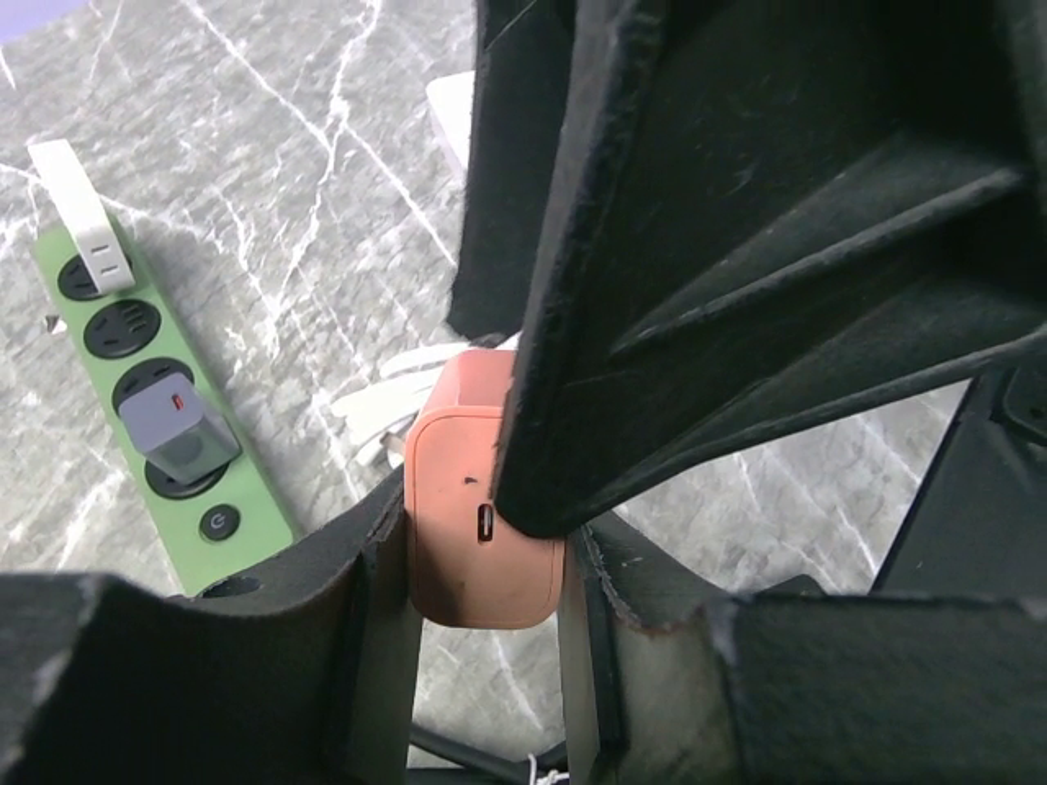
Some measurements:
**If this photo were flipped top-to-bottom, would the salmon-pink plug adapter near (476,530) appear to the right or left of the grey adapter near (177,429)? Answer in JSON.**
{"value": "right"}

**Would the salmon-pink plug adapter near (476,530) need a longer hook than the grey adapter near (177,429) to pull it in to the camera? Answer in JSON.**
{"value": "no"}

**If rows were numbered upward starting from the bottom edge, which of the salmon-pink plug adapter near (476,530) or the white plug near (82,215) would be in a higher-numbered row? Answer in JSON.**
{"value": "the white plug"}

**Would a stick that only spans the distance from the camera to the salmon-pink plug adapter near (476,530) be long enough to touch the grey adapter near (177,429) from the camera? Answer in JSON.**
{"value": "no"}

**If the arm swaps the places of the salmon-pink plug adapter near (476,530) and the green power strip near (193,558), which way does the salmon-pink plug adapter near (476,530) travel in the image, left or right? Answer in JSON.**
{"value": "left"}

**If fog creeps into the image from the bottom edge, which of the white plug near (82,215) or the salmon-pink plug adapter near (476,530) is swallowed first? Answer in JSON.**
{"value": "the salmon-pink plug adapter"}

